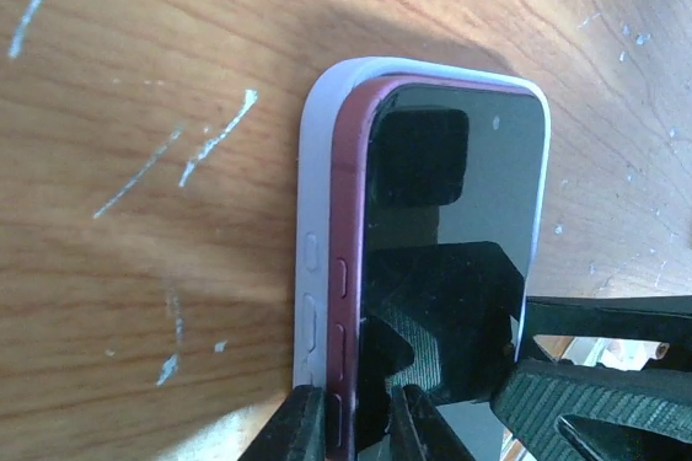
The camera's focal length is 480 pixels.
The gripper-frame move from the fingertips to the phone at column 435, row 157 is 1 centimeter right, 5 centimeters up and 2 centimeters forward.
